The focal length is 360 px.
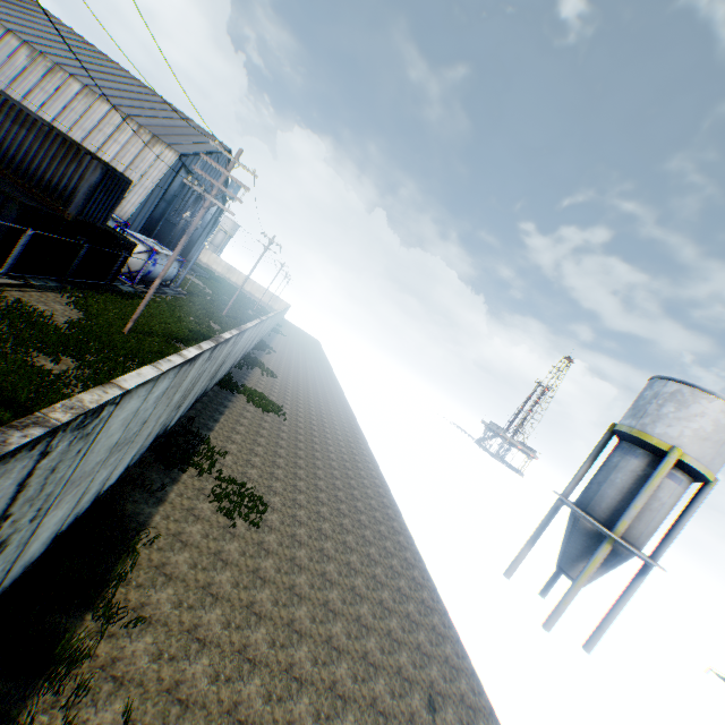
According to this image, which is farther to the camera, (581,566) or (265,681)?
(581,566)

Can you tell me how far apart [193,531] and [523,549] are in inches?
683

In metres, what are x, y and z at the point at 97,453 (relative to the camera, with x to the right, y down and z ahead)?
(-3.64, 1.26, 4.99)

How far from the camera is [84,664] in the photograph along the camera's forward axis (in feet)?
16.6

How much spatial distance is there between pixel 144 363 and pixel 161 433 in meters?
6.02

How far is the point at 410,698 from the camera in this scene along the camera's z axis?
8031 millimetres

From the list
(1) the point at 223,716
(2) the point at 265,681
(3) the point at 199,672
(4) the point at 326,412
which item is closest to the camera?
(1) the point at 223,716

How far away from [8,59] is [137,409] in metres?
50.3

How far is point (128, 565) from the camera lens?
6785 mm

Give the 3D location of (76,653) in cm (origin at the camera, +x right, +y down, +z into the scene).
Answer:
(-391, 397, 495)

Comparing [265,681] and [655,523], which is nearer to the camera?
[265,681]

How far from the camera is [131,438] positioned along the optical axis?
6574 millimetres

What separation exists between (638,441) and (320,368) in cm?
3591

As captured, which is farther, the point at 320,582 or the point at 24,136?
the point at 24,136

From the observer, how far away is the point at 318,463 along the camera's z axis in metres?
17.2

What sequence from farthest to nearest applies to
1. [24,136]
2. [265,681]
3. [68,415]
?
1. [24,136]
2. [265,681]
3. [68,415]

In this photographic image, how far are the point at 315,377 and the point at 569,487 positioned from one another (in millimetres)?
25981

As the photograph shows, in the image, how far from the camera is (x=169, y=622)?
20.7 ft

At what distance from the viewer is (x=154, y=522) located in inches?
318

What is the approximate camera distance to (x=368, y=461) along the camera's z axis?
22672 mm

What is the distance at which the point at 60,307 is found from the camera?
1527 cm

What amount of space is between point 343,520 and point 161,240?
4686cm

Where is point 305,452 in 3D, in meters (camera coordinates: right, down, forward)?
(-2.76, 4.34, 17.47)
